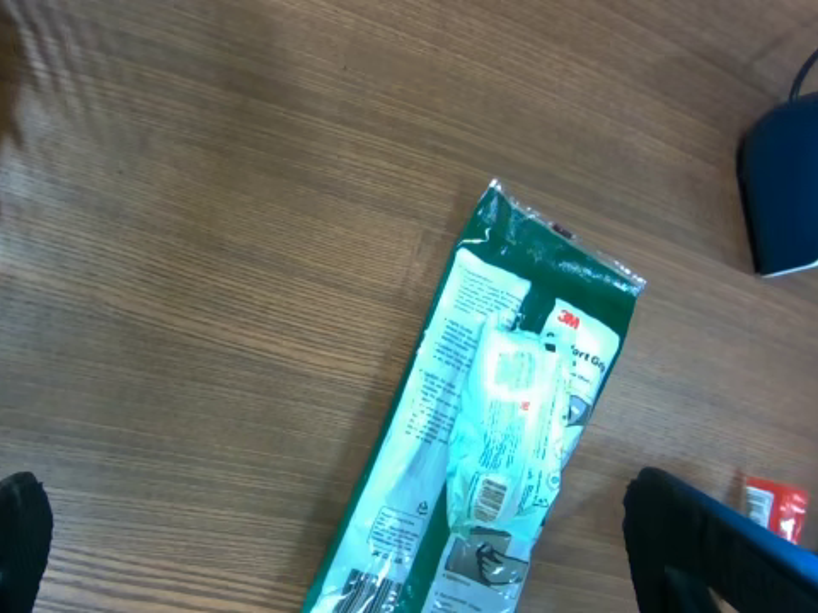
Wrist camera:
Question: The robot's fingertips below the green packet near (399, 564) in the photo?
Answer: No.

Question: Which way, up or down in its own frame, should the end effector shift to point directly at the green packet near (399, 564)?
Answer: To aim directly at the green packet near (399, 564), the end effector must shift, in its own frame, down.

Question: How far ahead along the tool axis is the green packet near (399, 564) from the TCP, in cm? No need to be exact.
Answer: Only counting the approach direction, the green packet near (399, 564) is forward of the fingertip plane by 15cm.

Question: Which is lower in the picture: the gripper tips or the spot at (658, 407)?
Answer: In the picture, the gripper tips appear lower than the spot at (658, 407).

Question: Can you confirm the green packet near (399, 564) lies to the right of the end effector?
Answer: Yes.

